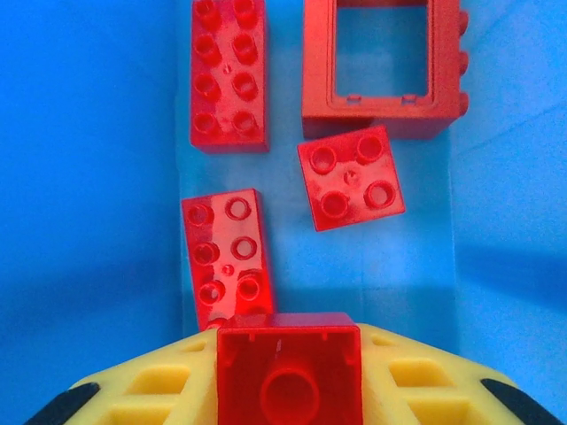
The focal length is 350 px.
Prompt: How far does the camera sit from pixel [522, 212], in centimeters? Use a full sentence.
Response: The estimated depth of pixel [522, 212] from the camera is 10.6 centimetres.

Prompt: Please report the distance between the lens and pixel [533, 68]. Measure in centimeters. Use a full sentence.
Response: Pixel [533, 68] sits 9.8 centimetres from the camera.

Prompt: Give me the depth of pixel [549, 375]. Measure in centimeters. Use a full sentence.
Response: The depth of pixel [549, 375] is 9.6 centimetres.

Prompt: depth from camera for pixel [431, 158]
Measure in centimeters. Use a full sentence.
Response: From where the picture was taken, pixel [431, 158] is about 15.4 centimetres away.

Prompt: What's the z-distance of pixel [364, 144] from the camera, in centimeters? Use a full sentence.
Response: The depth of pixel [364, 144] is 11.8 centimetres.

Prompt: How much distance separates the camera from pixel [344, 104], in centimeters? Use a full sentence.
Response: The z-distance from the camera to pixel [344, 104] is 12.9 centimetres.

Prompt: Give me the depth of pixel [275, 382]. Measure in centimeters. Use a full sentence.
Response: Relative to the camera, pixel [275, 382] sits at a depth of 7.1 centimetres.

